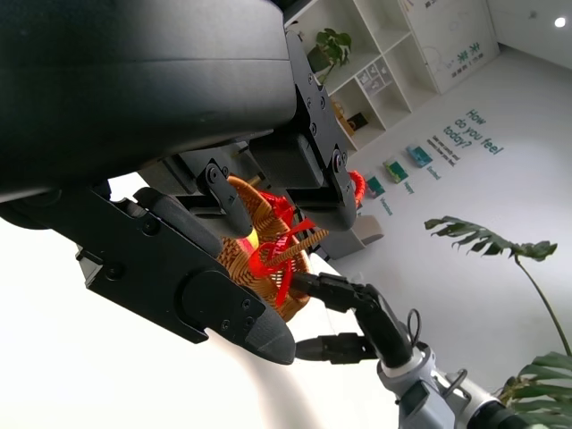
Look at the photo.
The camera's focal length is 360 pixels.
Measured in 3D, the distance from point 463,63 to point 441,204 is 162 centimetres.
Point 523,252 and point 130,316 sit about 187 centimetres from each other.
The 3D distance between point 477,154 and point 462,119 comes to 49 centimetres.
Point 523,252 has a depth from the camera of 169 centimetres.
